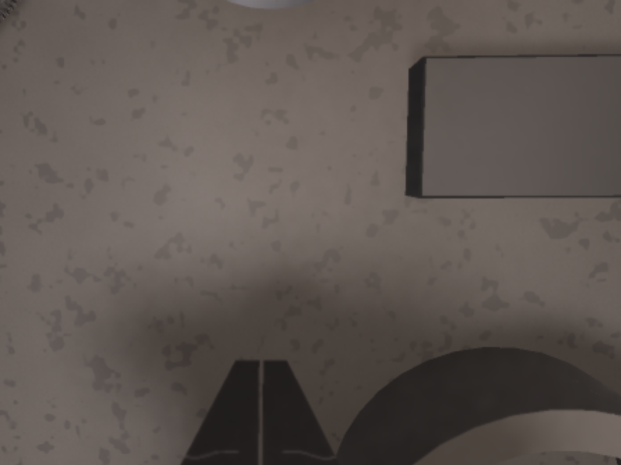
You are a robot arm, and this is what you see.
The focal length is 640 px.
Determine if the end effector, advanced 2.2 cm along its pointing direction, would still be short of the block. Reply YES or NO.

YES

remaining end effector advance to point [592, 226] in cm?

5.4

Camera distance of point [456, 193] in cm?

15.4

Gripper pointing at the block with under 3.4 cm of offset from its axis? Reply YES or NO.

NO

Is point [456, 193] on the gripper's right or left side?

right

